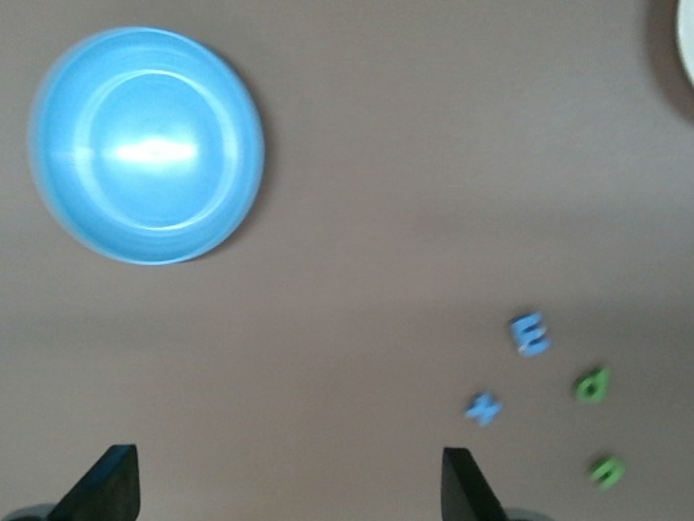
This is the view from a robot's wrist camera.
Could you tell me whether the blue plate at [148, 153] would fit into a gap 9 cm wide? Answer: no
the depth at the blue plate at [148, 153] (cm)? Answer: 45.9
